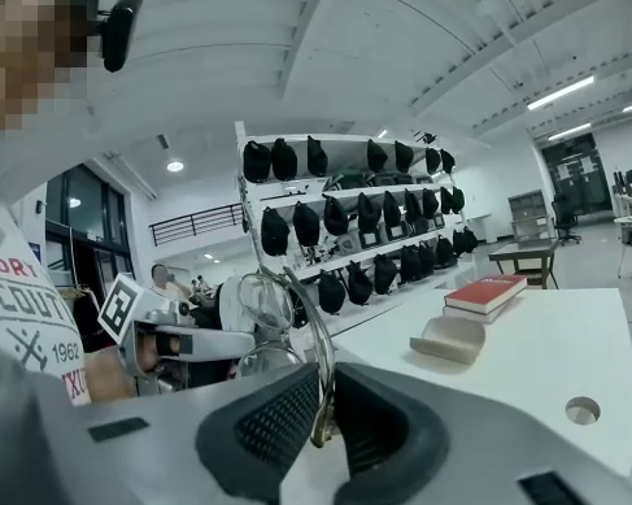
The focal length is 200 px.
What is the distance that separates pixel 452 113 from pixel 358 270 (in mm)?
3560

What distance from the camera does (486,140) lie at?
10.602 ft

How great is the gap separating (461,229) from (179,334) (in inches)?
85.27

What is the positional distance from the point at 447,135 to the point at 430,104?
108.0 cm

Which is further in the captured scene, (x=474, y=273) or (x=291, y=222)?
(x=474, y=273)

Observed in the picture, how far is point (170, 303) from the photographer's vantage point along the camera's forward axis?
0.216 meters

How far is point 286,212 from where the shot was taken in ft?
3.771

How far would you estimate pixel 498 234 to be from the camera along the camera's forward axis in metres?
3.679

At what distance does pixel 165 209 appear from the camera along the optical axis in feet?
18.298

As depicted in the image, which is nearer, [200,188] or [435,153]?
[435,153]

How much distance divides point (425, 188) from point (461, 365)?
5.028 ft

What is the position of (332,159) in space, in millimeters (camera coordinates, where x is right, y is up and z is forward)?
(130, 766, 1518)

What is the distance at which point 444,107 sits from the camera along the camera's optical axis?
2373 mm

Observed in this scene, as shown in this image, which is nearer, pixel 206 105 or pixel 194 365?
pixel 194 365

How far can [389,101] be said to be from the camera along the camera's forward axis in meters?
2.223

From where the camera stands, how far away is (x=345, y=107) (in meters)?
2.017

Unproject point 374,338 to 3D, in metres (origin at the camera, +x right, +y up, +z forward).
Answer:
(0.191, -0.284, 0.594)

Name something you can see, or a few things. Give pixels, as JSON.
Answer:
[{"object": "lenses", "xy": [262, 303]}]
